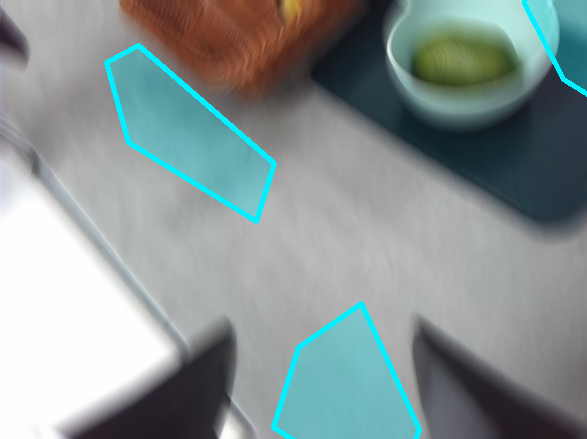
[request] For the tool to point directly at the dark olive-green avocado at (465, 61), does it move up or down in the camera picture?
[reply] up
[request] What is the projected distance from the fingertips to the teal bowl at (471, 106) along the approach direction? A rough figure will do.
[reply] 22 cm
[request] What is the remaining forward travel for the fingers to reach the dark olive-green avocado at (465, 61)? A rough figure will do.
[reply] 24 cm
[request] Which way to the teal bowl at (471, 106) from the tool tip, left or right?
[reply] right
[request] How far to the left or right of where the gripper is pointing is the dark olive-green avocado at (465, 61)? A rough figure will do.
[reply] right 10 cm
